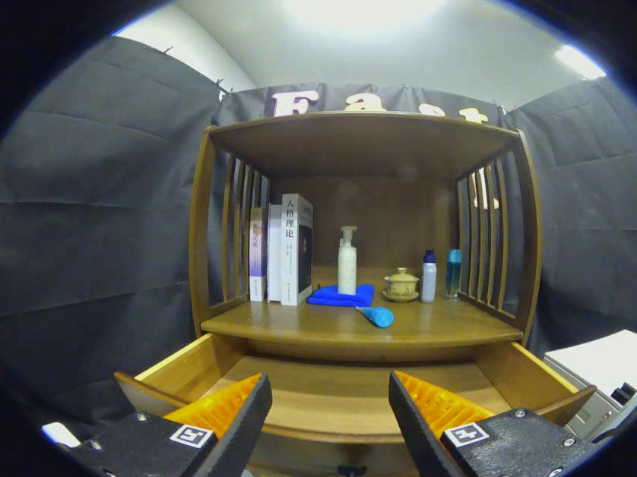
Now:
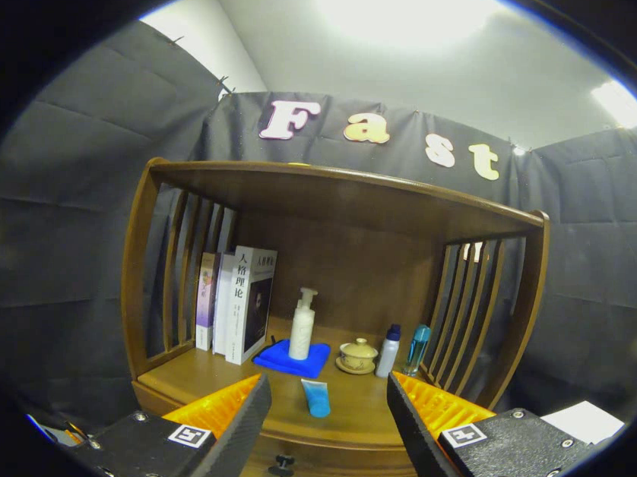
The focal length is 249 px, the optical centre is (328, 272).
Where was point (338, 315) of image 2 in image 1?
[376, 254]
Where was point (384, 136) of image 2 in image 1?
[381, 110]
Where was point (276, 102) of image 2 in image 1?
[276, 95]
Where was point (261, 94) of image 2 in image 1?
[259, 90]
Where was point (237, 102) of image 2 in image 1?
[239, 100]
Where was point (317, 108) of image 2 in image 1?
[315, 95]
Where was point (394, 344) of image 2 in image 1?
[432, 266]
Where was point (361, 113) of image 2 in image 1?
[356, 94]
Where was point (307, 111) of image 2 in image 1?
[306, 98]
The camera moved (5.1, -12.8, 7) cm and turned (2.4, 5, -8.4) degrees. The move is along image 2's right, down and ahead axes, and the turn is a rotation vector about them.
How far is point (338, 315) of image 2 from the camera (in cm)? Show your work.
Same point in image 1: (376, 254)
Lens distortion: too large to triangulate
Depth ≈ 60.0 cm
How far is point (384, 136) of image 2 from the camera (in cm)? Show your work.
Same point in image 1: (381, 110)
Lens distortion: too large to triangulate
Depth ≈ 103.5 cm
